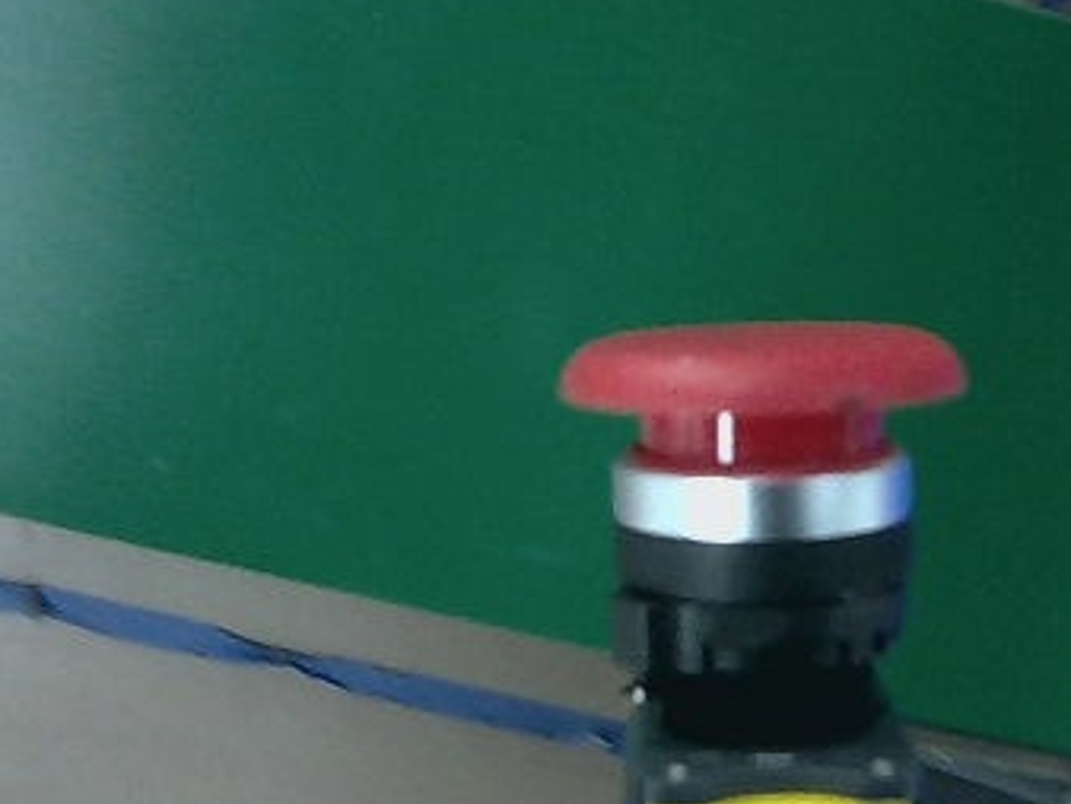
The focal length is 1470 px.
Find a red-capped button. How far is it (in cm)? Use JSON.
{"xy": [783, 395], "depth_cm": 13.9}
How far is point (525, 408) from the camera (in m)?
0.291
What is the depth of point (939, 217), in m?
0.286
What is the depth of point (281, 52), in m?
0.280
